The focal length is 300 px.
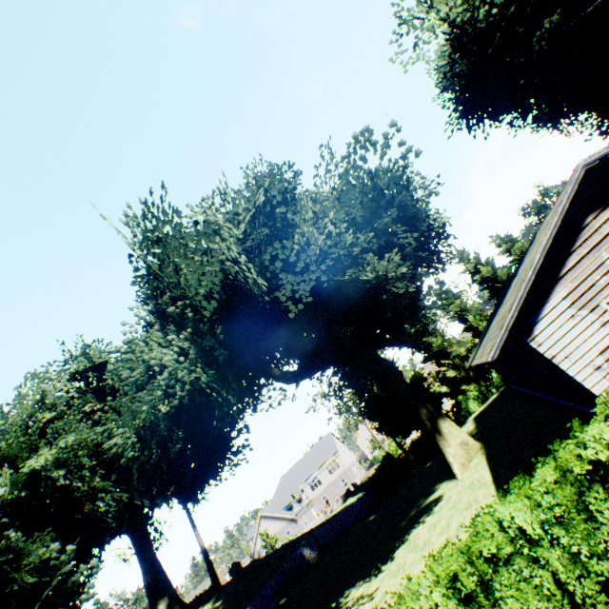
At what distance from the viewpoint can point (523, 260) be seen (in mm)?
14555

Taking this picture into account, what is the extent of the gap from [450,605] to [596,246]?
10.3 meters

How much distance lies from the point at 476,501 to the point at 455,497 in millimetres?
2667

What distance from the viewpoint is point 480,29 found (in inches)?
696

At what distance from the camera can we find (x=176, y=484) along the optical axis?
95.3 feet

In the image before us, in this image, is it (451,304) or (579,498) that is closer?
(579,498)

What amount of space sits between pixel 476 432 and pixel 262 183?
22.6 metres

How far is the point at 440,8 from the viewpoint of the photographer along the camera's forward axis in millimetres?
17547

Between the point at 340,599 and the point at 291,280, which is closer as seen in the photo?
the point at 291,280

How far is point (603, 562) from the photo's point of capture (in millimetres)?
4812

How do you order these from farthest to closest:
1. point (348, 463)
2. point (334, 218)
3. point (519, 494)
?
point (348, 463) > point (334, 218) > point (519, 494)

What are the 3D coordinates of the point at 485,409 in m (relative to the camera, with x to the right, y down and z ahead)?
(16.15, 9.37, 27.12)

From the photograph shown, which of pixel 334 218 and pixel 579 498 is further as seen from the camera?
pixel 334 218

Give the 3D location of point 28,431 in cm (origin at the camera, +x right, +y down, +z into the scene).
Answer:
(-2150, 988, 2369)

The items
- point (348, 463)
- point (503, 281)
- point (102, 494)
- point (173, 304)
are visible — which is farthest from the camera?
point (348, 463)

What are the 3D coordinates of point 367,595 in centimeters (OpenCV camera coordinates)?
(267, 1227, 1285)

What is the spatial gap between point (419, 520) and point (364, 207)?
58.1 feet

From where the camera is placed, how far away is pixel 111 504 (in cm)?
2773

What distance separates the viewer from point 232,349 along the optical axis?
19188mm

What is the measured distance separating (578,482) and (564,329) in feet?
18.5

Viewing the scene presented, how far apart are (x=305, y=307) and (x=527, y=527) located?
15.7m

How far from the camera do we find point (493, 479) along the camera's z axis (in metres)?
12.8

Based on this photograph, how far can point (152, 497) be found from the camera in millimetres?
27781
